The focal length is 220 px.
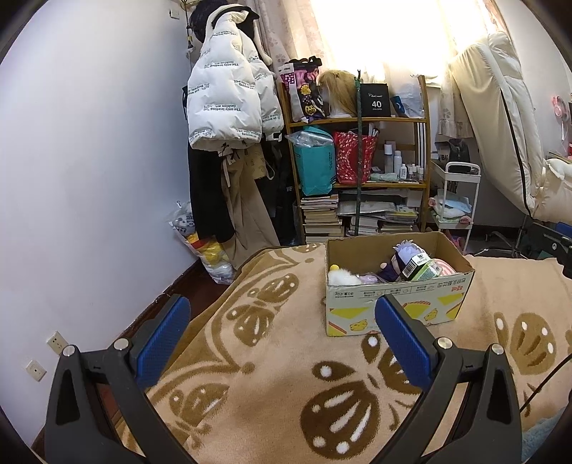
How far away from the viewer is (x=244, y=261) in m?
1.213

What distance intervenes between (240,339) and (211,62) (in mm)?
918

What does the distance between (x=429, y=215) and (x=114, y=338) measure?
1.688 metres

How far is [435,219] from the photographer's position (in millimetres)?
874

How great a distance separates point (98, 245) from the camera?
2.296 feet

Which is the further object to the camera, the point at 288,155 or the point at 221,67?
the point at 288,155

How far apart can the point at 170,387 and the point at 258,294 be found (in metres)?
0.275

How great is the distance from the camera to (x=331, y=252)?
0.415 meters

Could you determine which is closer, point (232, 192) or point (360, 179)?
point (360, 179)

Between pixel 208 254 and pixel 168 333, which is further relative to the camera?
pixel 208 254

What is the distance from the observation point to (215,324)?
0.411 metres

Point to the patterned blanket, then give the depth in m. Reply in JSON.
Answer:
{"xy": [272, 386], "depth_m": 0.266}

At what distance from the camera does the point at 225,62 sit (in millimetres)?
644

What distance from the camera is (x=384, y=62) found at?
72.1 cm

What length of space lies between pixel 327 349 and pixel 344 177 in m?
0.872

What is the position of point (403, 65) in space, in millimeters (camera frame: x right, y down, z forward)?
(569, -789, 694)

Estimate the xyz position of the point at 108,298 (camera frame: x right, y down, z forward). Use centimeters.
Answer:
(-79.5, 29.9, 73.5)

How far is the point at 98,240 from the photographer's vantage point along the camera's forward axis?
703 millimetres
